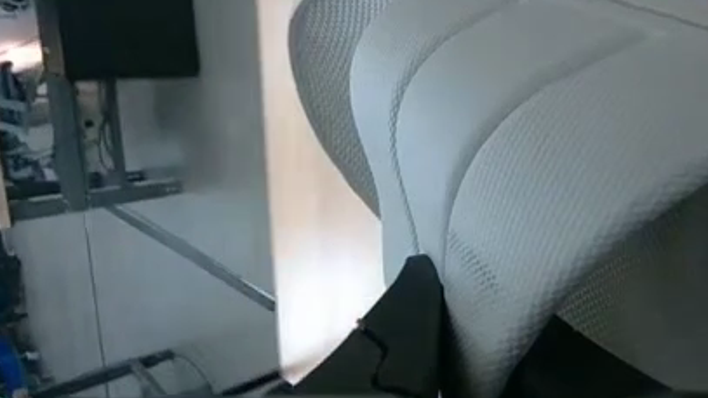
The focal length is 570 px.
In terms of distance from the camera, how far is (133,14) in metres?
2.454

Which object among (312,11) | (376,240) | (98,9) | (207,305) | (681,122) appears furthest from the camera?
(207,305)

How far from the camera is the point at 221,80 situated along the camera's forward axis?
2.555 metres

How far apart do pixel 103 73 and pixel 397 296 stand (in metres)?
2.616

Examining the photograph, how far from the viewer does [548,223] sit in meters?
0.071

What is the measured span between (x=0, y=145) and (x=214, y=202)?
3.150 ft

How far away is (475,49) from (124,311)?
4596mm

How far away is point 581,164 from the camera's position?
0.071m

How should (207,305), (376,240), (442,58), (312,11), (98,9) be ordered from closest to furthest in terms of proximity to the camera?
(442,58)
(312,11)
(376,240)
(98,9)
(207,305)

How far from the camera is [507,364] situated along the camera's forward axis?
0.068m

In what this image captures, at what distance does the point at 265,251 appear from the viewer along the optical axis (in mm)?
2519

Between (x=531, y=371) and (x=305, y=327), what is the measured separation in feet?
1.401

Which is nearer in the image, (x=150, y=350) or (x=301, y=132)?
(x=301, y=132)

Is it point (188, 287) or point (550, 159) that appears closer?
point (550, 159)

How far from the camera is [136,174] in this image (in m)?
3.555

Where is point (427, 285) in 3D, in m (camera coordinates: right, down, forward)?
(0.012, 0.014, 0.090)

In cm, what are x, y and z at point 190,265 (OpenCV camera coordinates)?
(-89.3, 36.1, 318.5)

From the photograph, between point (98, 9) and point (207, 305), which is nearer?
point (98, 9)

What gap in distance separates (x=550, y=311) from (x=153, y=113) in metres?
3.379

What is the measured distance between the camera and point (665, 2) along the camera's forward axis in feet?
0.289

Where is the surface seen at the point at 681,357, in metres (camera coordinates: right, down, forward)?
(0.077, 0.037, 0.127)

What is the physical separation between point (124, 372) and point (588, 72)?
3.928 meters

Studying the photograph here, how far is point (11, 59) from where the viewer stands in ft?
8.884
